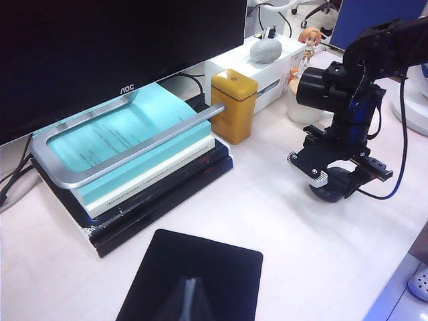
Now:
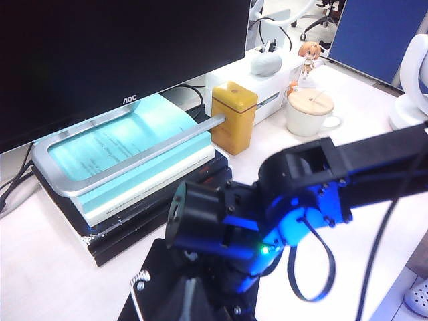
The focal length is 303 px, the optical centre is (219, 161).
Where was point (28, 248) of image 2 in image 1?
[30, 241]
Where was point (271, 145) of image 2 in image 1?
[272, 133]
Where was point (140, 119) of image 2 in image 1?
[139, 109]
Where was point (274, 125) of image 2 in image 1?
[275, 113]
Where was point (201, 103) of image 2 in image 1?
[201, 92]
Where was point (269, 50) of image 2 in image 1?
[269, 36]
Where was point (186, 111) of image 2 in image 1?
[186, 101]
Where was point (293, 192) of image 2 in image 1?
moved
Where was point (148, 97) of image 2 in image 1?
[146, 87]
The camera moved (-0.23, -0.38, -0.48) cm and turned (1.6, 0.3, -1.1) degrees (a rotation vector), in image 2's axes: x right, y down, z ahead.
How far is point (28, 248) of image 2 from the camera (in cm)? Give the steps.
In image 1: (30, 241)
Lens distortion: small
With the camera's turn undone = (30, 241) rotated by (-1.6, -0.3, 1.1) degrees = (25, 247)
Shift in x = 25 - 28 = -3 px, too small to triangulate
Depth ≈ 47.9 cm
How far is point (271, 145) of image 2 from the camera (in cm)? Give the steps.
In image 1: (272, 133)
Lens distortion: small
With the camera's turn undone = (272, 133) rotated by (-1.6, -0.3, 1.1) degrees = (271, 143)
Shift in y = 143 - 145 = -2 px, too small to triangulate
Depth ≈ 70.0 cm
